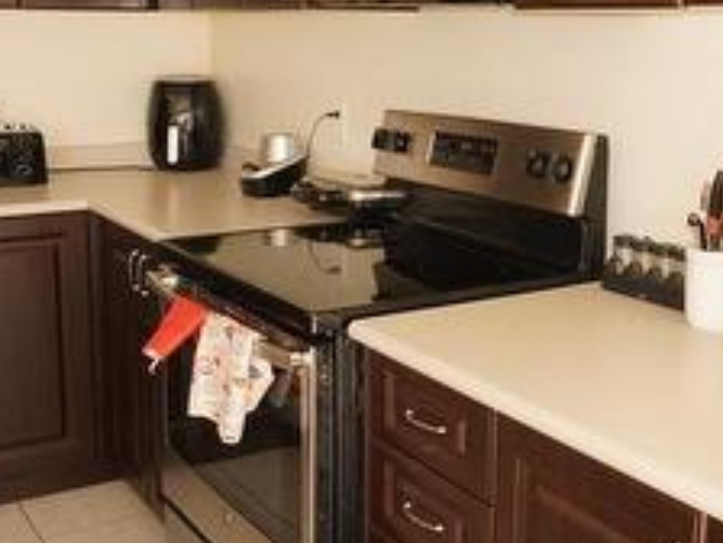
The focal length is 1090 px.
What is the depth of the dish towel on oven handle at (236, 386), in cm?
189.3
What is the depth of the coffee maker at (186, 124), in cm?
337.3
